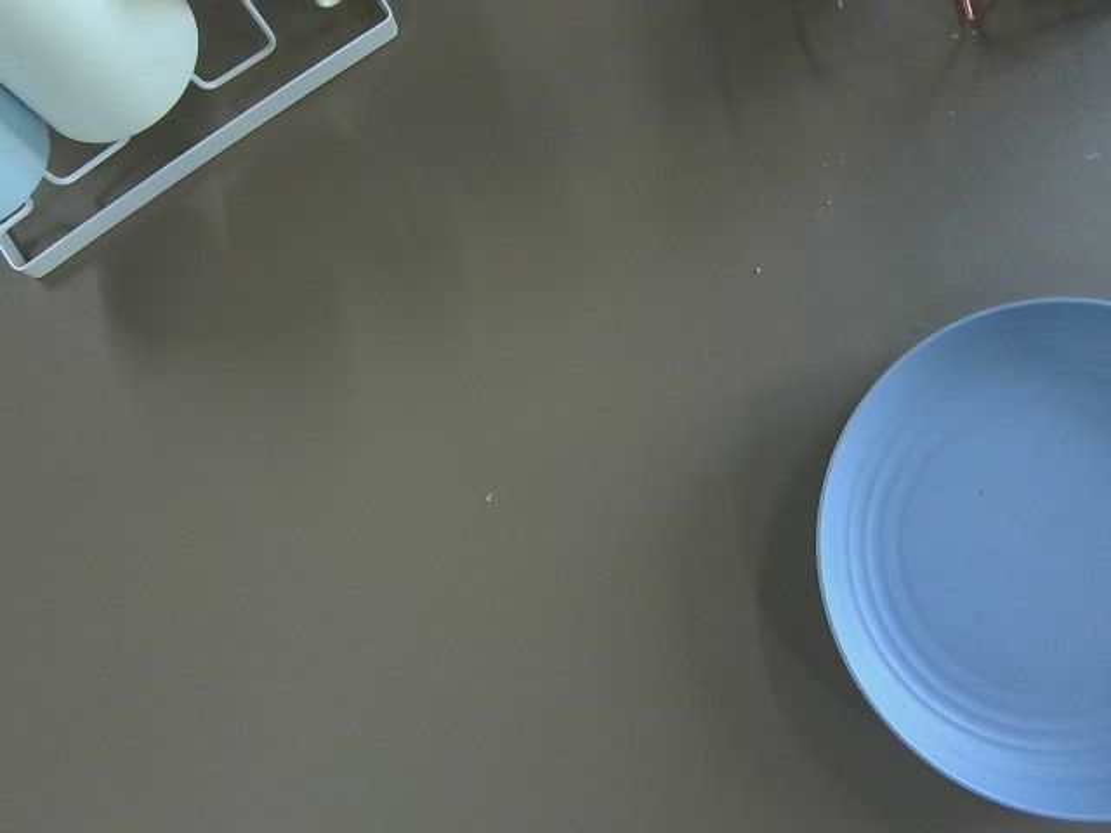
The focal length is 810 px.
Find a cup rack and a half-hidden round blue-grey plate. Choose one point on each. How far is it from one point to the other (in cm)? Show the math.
Cup rack: pixel (113, 181), depth ≈ 41.4 cm
Half-hidden round blue-grey plate: pixel (966, 511), depth ≈ 37.7 cm
Offset across the image ≈ 45.1 cm
Depth offset = 41.4 - 37.7 = 3.7 cm
Distance = sqrt(offset across the image^2 + depth offset^2) = sqrt(45.1^2 + 3.7^2) = 45.3 cm
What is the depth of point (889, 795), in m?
0.37
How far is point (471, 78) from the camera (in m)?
0.41
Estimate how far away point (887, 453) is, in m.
0.37
